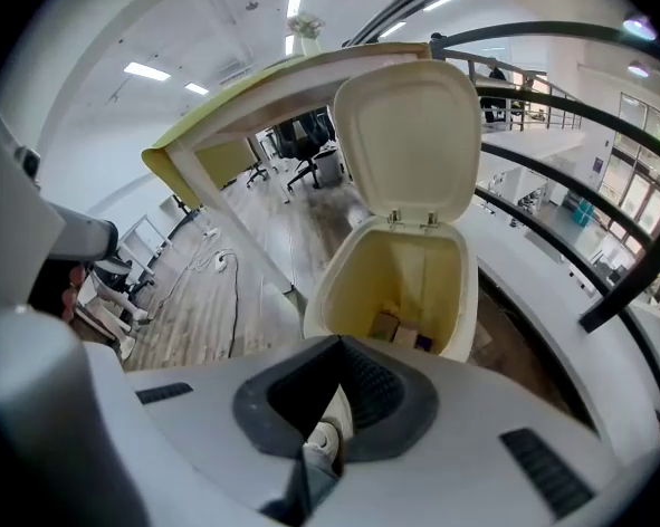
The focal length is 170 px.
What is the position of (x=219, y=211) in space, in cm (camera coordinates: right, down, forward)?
(-35.6, -16.3, 47.6)

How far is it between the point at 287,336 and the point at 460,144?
2.497 ft

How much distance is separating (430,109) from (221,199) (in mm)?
579

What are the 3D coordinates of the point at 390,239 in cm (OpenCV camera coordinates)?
(12.1, -4.8, 32.4)

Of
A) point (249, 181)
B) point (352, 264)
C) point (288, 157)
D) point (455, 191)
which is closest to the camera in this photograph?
point (455, 191)

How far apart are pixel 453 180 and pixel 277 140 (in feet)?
5.579

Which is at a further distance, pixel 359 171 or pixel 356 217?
pixel 356 217

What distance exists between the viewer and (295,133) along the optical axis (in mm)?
1242

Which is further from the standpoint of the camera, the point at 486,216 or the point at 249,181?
the point at 249,181

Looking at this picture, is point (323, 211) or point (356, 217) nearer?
point (356, 217)

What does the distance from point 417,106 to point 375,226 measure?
211 mm

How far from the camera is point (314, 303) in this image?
23.9 centimetres

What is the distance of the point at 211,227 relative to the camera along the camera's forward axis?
2101mm

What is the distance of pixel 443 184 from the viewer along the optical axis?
0.201 m

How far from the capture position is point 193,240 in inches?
81.69

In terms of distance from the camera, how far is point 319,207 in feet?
4.280

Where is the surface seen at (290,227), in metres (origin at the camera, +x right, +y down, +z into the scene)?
(-0.298, -0.274, 1.246)

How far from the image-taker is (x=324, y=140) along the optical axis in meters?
1.386

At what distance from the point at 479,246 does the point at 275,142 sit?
6.117ft

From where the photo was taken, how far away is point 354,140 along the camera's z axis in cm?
21.1

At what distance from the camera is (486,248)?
19.02 inches

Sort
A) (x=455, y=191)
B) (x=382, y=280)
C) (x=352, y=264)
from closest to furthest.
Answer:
(x=455, y=191)
(x=352, y=264)
(x=382, y=280)

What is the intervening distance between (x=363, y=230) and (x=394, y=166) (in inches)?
5.13
